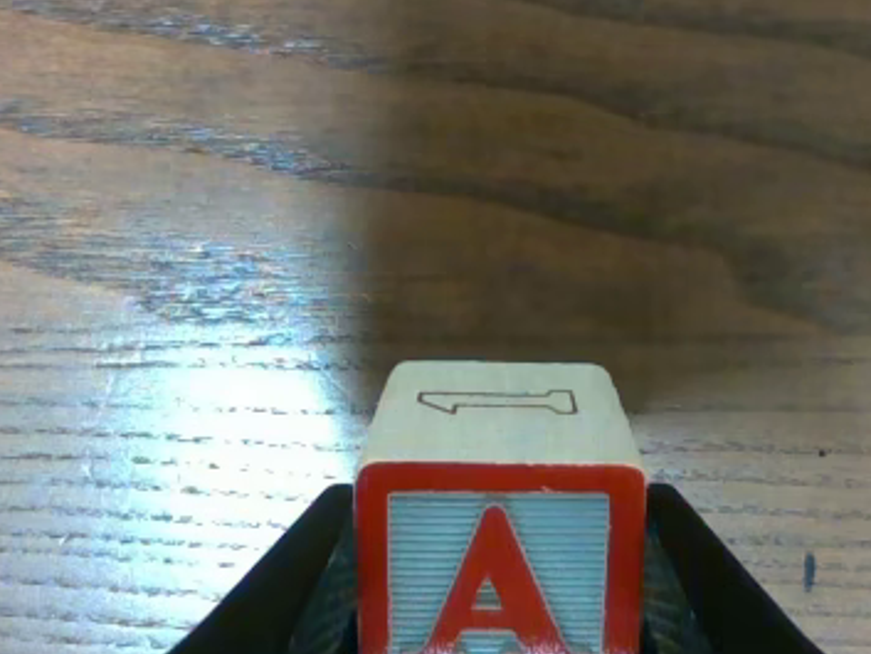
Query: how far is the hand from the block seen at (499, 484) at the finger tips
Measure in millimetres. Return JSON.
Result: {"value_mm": 18}
